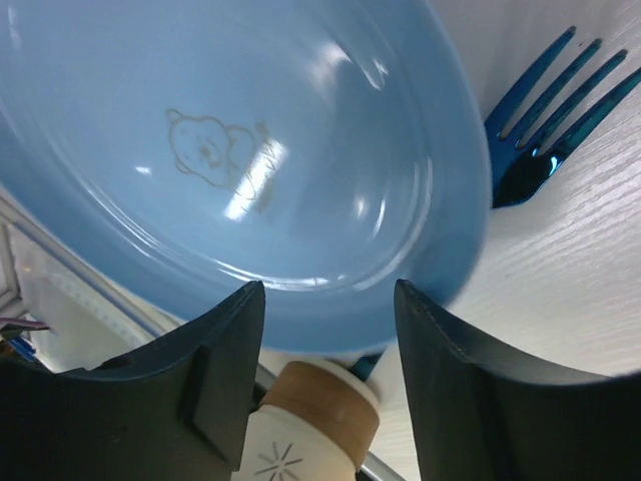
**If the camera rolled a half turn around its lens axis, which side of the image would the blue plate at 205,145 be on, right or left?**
right

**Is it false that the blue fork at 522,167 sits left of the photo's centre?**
yes

